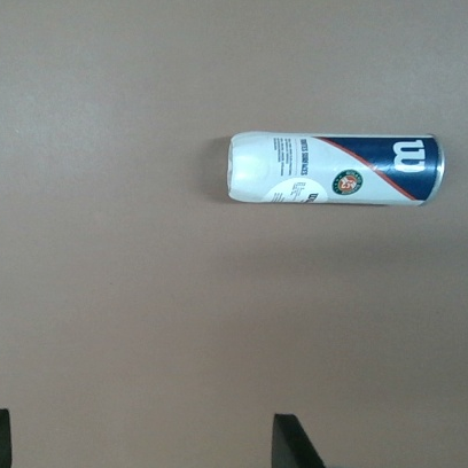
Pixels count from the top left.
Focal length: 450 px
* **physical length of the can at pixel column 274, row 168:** 22 centimeters
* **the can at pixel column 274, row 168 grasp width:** 7 centimeters
